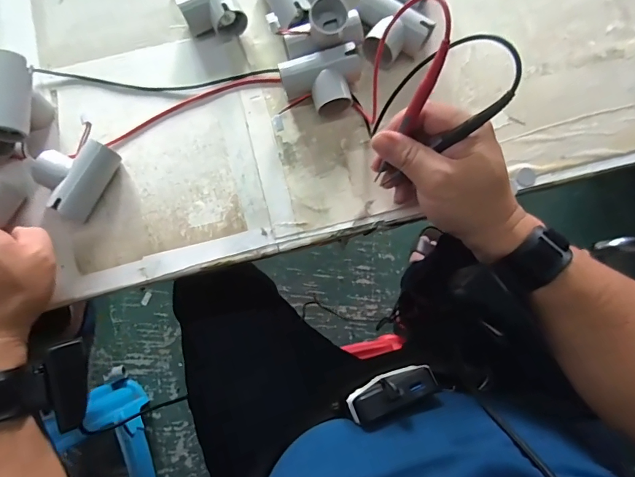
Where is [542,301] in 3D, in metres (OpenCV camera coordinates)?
(0.179, 0.051, 0.324)

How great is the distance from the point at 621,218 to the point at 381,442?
1259 mm

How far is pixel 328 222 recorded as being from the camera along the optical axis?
1.259ft

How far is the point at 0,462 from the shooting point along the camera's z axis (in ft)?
0.867

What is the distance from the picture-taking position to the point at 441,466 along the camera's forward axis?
260mm

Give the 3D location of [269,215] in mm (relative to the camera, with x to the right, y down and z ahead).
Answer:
(-46, -21, 383)

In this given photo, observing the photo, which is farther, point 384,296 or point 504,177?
point 384,296

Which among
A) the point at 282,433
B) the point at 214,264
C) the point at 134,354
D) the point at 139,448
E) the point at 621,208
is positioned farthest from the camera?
the point at 621,208

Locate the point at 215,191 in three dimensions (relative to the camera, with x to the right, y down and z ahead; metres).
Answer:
(-0.100, -0.045, 0.388)

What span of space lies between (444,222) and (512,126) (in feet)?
0.525

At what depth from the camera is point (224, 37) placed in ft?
1.375

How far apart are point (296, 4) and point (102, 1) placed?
213 mm

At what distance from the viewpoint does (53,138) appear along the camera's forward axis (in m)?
0.397

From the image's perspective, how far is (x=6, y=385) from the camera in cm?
28.7

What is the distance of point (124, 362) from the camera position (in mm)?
1064

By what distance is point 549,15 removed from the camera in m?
0.433

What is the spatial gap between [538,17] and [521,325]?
32.1cm

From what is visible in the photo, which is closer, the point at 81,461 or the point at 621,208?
the point at 81,461

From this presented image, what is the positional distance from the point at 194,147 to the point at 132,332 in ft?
2.839

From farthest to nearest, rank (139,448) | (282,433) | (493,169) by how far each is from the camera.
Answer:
(139,448) > (282,433) > (493,169)

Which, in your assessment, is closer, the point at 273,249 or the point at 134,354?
the point at 273,249

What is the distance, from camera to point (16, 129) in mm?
355

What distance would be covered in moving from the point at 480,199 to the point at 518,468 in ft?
0.611
